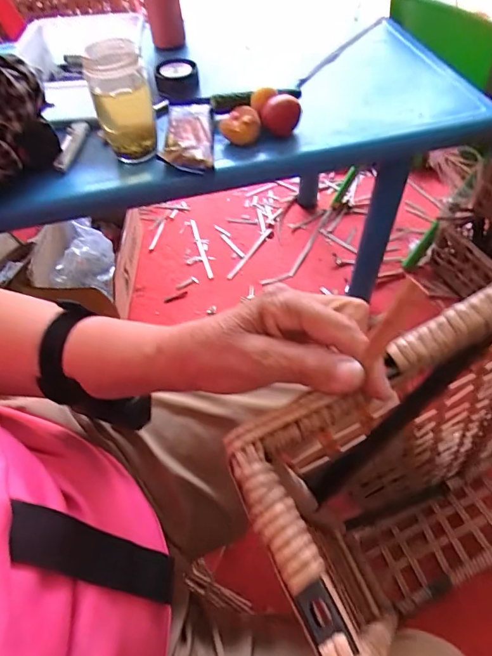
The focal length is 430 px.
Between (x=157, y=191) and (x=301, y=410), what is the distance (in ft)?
1.463

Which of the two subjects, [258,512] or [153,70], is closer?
[258,512]

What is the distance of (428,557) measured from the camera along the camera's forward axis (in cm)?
72.0

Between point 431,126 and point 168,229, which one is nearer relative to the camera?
point 431,126

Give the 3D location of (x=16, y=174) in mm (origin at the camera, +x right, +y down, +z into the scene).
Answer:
(-292, -195, 554)

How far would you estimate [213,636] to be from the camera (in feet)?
1.233

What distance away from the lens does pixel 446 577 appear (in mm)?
693

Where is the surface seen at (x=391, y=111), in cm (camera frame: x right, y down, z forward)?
(28.3, -42.0, 84.6)

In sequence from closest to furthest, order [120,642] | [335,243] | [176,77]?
1. [120,642]
2. [176,77]
3. [335,243]

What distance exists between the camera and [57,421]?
0.390 meters

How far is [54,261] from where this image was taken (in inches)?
38.19

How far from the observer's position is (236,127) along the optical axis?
1.989 ft

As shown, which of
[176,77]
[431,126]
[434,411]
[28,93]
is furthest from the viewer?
[176,77]

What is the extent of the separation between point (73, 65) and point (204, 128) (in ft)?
1.016

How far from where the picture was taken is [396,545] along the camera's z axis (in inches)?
29.12

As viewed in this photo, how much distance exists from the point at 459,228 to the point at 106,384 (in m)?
0.970

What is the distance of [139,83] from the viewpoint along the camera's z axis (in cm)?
56.6

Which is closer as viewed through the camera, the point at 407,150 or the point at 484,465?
the point at 407,150

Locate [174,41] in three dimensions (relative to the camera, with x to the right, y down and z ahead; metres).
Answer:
(-0.127, -0.509, 0.772)

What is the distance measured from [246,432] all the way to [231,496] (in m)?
0.160

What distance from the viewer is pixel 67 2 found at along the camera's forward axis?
1275mm

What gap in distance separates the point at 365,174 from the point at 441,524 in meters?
0.932

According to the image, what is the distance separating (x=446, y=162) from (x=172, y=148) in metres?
0.726
